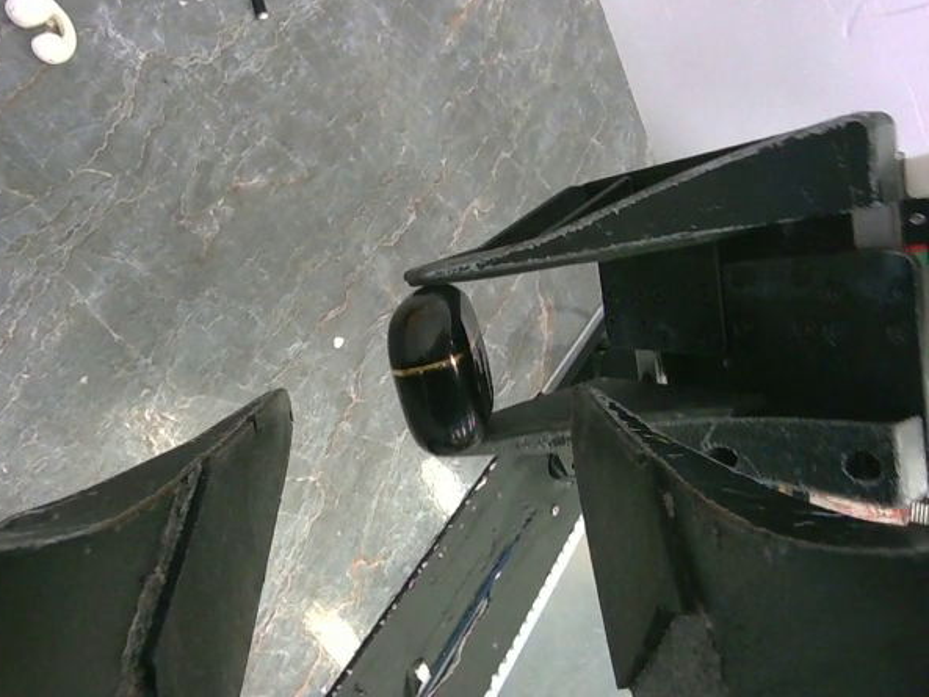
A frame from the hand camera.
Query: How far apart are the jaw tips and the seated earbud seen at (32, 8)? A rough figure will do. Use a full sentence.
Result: The gap from the gripper tips to the seated earbud seen at (32, 8) is around 24 centimetres.
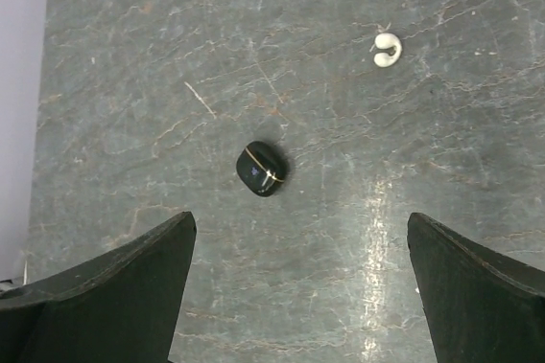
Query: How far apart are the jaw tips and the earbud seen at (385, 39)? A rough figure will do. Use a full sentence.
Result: The gap from the gripper tips to the earbud seen at (385, 39) is around 22 centimetres.
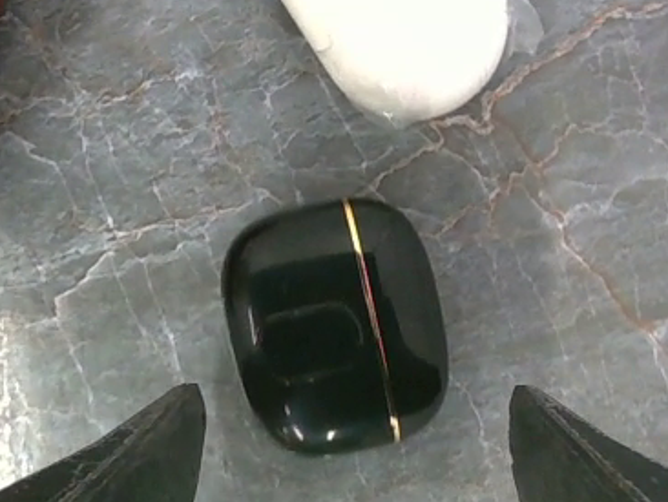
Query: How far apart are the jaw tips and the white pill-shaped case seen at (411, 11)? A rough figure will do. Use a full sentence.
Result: The gap from the gripper tips to the white pill-shaped case seen at (411, 11) is around 8 centimetres.
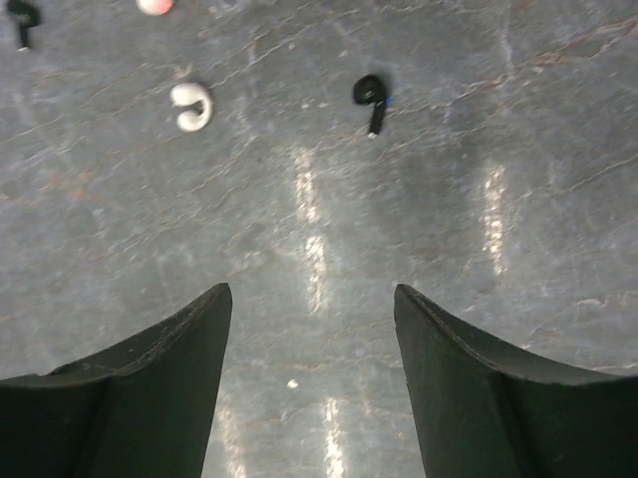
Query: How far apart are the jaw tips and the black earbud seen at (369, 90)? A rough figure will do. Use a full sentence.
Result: The gap from the gripper tips to the black earbud seen at (369, 90) is around 12 centimetres.
